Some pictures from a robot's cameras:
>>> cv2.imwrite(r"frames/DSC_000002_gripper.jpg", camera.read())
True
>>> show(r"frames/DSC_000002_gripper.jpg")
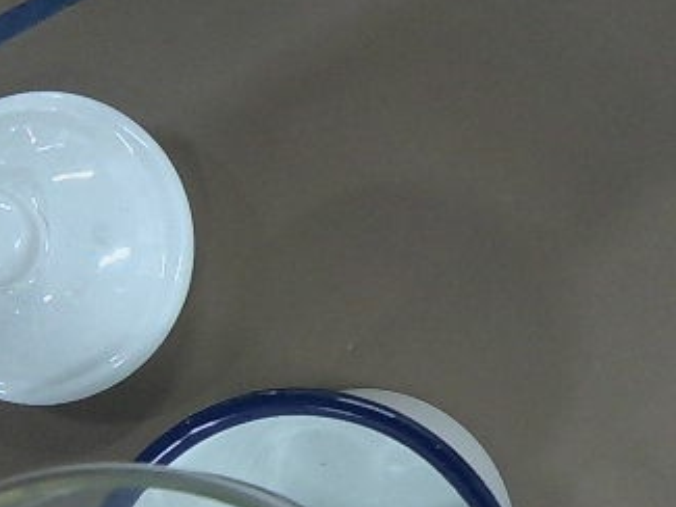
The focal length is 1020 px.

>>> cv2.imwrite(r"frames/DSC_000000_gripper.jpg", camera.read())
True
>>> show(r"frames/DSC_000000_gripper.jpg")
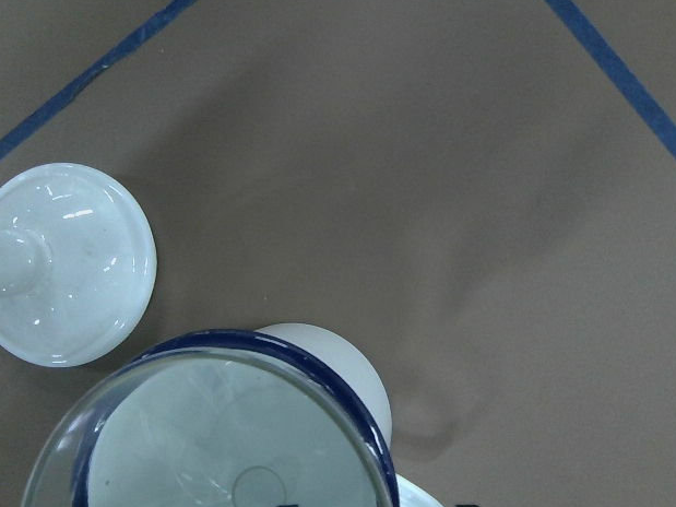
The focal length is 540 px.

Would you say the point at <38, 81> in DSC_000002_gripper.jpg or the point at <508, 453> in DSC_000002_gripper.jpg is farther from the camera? the point at <38, 81> in DSC_000002_gripper.jpg
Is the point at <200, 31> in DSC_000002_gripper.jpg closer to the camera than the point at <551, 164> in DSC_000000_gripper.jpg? no
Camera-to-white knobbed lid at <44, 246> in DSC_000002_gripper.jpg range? roughly 12.9 in
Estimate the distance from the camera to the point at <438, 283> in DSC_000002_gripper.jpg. roughly 12.8 in
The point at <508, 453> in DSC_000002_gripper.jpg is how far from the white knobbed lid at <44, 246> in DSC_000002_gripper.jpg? roughly 6.2 in
